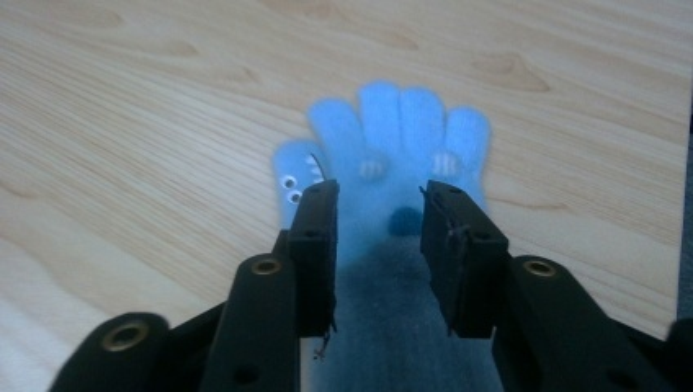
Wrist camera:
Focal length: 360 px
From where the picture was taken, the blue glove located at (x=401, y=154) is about 14 cm away.
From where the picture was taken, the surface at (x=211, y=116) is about 16 cm away.
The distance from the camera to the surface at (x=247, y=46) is 18 cm.
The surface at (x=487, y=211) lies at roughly 14 cm from the camera.
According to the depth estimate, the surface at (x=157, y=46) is 18 cm from the camera.
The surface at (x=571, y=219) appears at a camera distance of 14 cm.
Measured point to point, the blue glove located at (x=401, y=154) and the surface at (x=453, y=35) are 9 cm apart.
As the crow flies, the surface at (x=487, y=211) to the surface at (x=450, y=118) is 4 cm.
